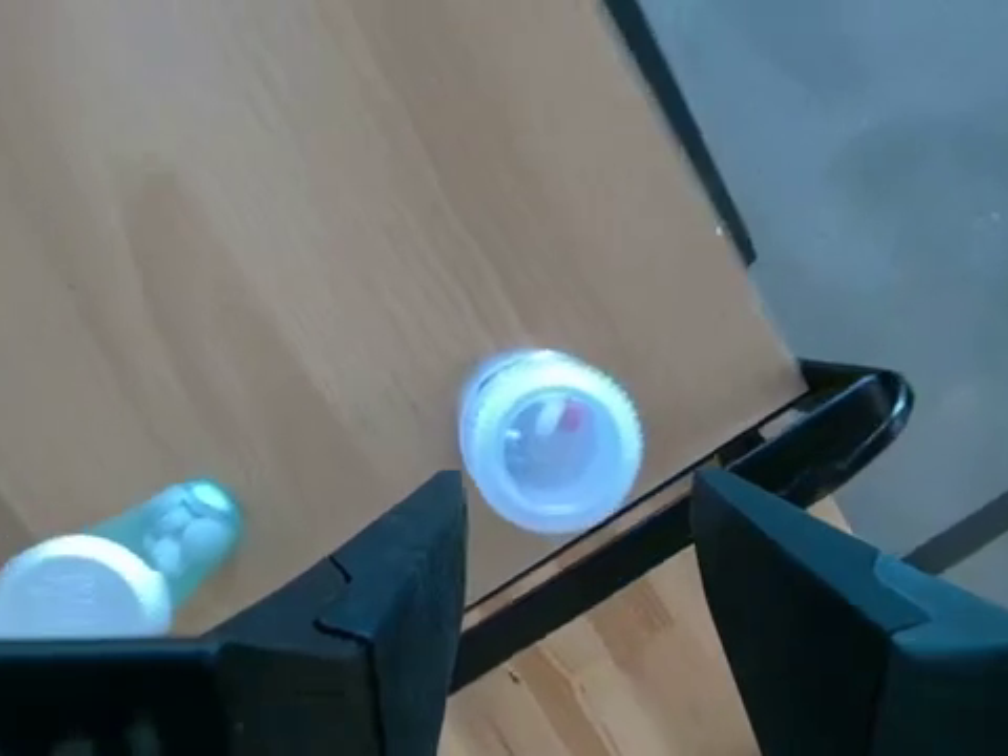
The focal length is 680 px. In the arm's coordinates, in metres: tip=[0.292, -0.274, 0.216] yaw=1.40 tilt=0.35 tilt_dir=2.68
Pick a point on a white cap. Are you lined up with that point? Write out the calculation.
White cap: at (76, 589)
Going straight down, the gripper lands at: (574, 482)
Error right in the picture ≈ -0.085 m
Error up in the picture ≈ -0.017 m
Picture right, in the arm's axes = (cos(yaw), sin(yaw)) = (cos(1.40), sin(1.40)) = (0.170, 0.985)
Picture up, in the arm's axes = (-sin(yaw), cos(yaw)) = (-0.985, 0.170)
Move = error right × picture right + error up × picture up = -0.085 × (0.170, 0.985) + (-0.017) × (-0.985, 0.170) = (0.002, -0.087) m
Target = tip + move = (0.292, -0.274) + (0.002, -0.087) = (0.294, -0.361) m
Length of the move = √(0.002² + (-0.087)²) = 0.087 m
Lined up (within 0.02 m)? 0.087 ≥ 0.02, so no
